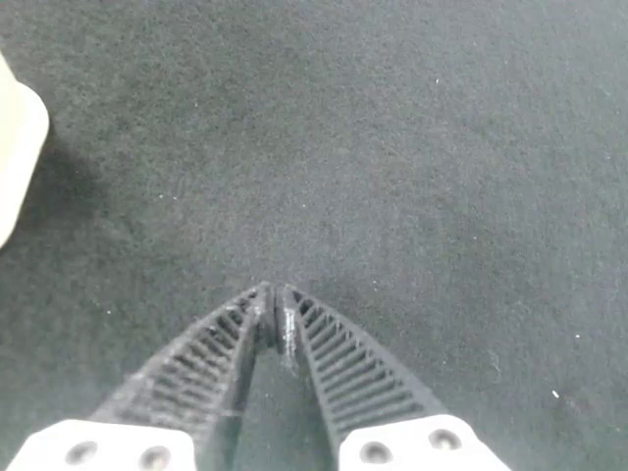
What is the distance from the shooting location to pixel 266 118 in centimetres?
20.6

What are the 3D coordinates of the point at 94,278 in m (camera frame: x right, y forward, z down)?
(-0.084, 0.162, 0.015)

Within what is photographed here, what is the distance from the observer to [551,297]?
221 millimetres

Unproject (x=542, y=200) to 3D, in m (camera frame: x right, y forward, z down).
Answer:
(0.117, 0.239, -0.019)

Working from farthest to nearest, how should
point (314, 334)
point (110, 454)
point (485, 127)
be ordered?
point (485, 127)
point (314, 334)
point (110, 454)

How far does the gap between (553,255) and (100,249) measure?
21.2 centimetres

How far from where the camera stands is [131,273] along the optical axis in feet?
0.55

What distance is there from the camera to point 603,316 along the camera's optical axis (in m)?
0.23

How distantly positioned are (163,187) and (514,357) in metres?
0.17

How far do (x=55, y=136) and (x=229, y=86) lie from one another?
75 mm

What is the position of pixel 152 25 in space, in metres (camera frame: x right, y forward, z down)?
(-0.080, 0.205, -0.097)

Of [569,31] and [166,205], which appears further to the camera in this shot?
[569,31]

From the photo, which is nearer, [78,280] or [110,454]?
[110,454]

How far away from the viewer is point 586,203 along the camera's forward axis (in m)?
0.25

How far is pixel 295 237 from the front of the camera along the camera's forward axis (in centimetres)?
19.0

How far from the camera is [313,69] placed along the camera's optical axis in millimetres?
222

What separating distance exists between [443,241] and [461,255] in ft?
0.04

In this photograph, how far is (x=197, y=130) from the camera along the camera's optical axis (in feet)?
0.64

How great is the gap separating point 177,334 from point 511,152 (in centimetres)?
19.4

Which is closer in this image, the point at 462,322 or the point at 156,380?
the point at 156,380

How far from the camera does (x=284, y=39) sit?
0.22 meters

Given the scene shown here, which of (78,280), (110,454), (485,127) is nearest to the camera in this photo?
(110,454)

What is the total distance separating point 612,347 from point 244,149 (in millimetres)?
205
